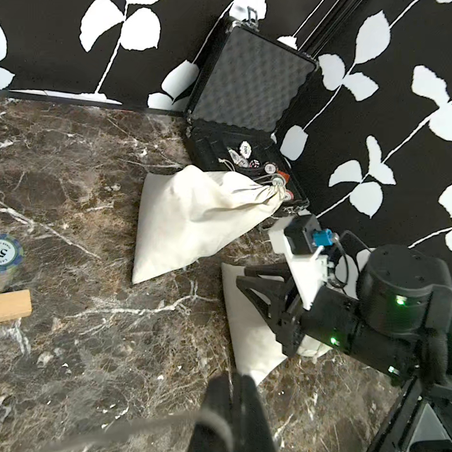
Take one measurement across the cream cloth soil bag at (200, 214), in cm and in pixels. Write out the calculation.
Physical size ≈ 13.1 cm
Edge pixels: (184, 168), (214, 253)
Apparent size = sqrt((214 - 184)^2 + (253 - 168)^2) = 90 px
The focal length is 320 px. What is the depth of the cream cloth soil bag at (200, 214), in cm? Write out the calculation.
Distance from the camera = focal length * physical size / apparent size = 320 * 13.1 / 90 = 46.6 cm
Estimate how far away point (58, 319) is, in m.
0.379
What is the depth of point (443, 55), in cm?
65.6
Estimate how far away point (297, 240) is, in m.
0.332
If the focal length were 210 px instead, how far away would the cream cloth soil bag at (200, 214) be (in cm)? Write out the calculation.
Distance from the camera = focal length * physical size / apparent size = 210 * 13.1 / 90 = 30.6 cm
